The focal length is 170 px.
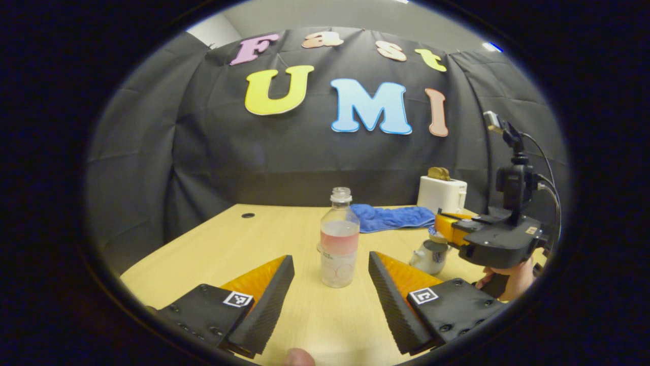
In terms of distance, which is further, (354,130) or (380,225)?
(354,130)

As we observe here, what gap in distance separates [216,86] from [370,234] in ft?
3.75

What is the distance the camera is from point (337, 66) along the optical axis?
1.995 feet

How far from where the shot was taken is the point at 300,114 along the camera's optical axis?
659 millimetres

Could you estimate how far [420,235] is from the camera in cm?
44.1

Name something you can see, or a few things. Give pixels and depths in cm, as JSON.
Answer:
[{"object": "teapot", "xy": [429, 256], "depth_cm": 25.6}, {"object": "bottle", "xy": [339, 244], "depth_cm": 23.5}]

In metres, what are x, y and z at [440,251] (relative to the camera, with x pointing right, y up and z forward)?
(0.234, -0.150, 0.244)

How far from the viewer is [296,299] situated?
0.23 m

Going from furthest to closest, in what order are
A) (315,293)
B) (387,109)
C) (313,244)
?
(387,109) → (313,244) → (315,293)

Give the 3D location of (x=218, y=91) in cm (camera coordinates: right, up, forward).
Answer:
(-60.2, 60.4, 60.5)

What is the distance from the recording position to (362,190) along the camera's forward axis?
73.5cm

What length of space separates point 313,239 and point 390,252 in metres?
0.23

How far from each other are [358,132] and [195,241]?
2.645ft

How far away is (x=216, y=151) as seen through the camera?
67.6 cm

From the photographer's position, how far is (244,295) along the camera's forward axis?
6.6 cm

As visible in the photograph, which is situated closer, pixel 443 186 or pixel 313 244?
pixel 313 244

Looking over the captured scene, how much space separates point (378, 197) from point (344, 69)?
0.76 m

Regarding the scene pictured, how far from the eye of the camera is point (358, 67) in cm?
60.9
